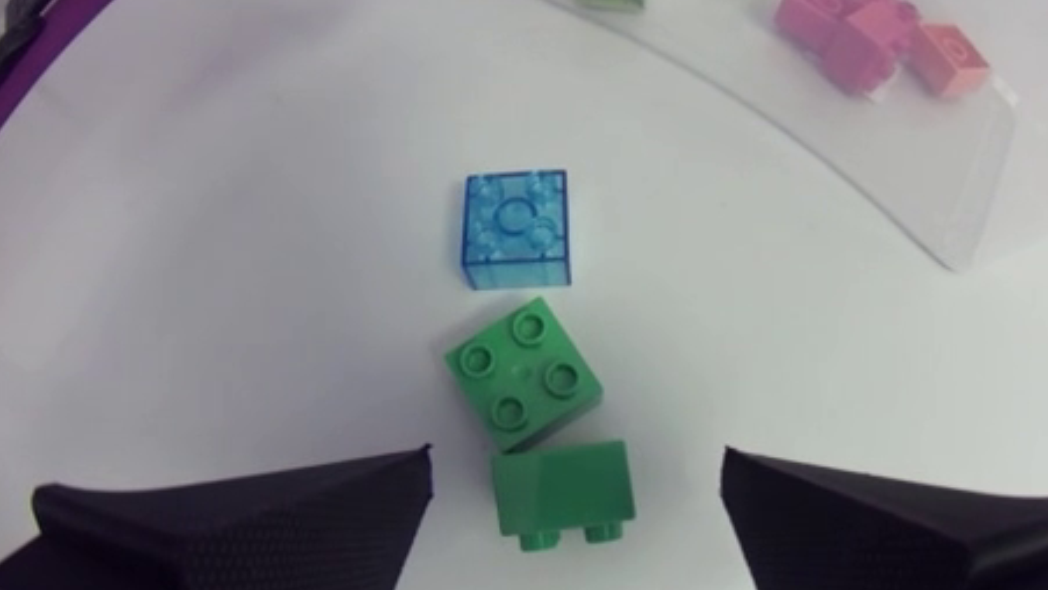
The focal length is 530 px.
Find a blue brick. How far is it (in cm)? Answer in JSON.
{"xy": [514, 256], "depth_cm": 14.9}
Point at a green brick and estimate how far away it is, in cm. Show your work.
Position in the image: (528, 384)
Opposite edges: (493, 326), (557, 429)
Size in the image = √((557 - 493)² + (429 - 326)²) = 121 px
Actual size ≈ 3.2 cm
Distance from the camera = focal length × actual size / size in the image = 530 × 3.2 / 121 = 14.0 cm
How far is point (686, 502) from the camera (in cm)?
14.5
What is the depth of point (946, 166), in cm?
18.1
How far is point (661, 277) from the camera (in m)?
0.166
